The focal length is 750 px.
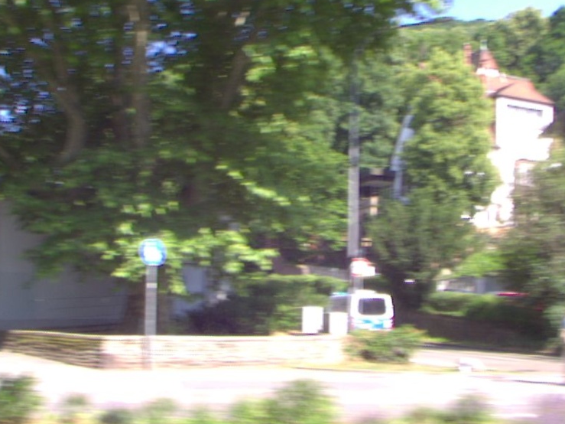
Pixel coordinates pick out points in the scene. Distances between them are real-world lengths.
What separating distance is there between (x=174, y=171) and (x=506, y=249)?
14698mm

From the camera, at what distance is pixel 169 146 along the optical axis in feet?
72.3

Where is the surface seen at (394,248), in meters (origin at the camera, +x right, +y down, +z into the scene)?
(6.34, 2.02, 42.73)

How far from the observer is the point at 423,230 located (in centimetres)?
4079

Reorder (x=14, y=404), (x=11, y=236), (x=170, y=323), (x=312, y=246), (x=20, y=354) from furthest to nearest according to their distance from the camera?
(x=312, y=246) > (x=11, y=236) > (x=170, y=323) > (x=20, y=354) > (x=14, y=404)

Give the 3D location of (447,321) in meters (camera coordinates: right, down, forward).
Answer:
(8.52, 5.43, 38.63)

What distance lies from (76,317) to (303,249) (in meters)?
52.0

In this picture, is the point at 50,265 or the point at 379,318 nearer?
the point at 50,265

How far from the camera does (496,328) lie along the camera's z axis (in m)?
34.4

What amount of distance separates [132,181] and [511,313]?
19.4 meters

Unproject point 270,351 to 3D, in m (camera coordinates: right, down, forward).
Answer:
(-0.31, 3.40, 18.79)

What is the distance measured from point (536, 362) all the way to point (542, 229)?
8129mm

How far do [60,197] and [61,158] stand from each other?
144 centimetres

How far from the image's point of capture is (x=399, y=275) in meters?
41.9

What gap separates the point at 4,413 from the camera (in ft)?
27.3

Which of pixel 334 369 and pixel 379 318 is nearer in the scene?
pixel 334 369

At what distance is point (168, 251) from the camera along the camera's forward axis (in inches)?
828

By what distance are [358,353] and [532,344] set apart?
12616mm

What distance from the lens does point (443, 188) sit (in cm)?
7229

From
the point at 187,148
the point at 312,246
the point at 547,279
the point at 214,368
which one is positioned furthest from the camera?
the point at 312,246

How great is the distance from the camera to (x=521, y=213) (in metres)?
31.4

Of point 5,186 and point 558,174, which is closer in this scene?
point 5,186

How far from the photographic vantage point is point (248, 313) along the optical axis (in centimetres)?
2510
